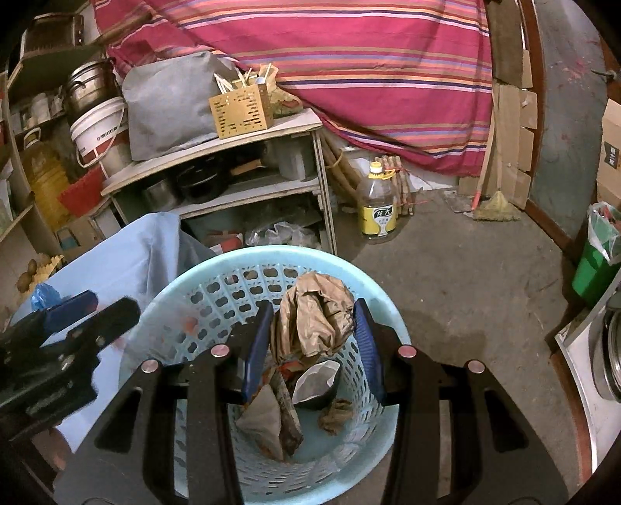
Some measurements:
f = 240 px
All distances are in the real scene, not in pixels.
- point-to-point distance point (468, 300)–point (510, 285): 0.236 m
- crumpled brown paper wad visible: yes
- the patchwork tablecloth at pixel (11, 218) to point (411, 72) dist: not visible
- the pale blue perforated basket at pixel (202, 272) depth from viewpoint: 0.244 m
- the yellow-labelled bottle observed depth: 0.911 m
